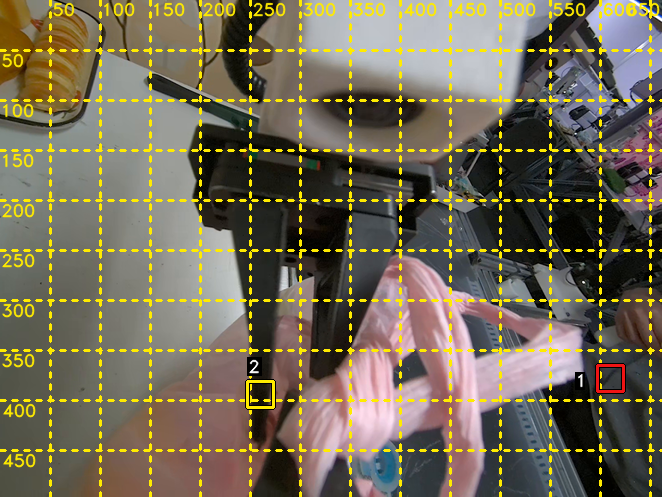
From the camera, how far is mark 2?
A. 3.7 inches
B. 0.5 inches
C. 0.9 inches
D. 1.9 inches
A.
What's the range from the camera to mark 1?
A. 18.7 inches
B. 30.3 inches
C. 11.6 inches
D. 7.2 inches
B.
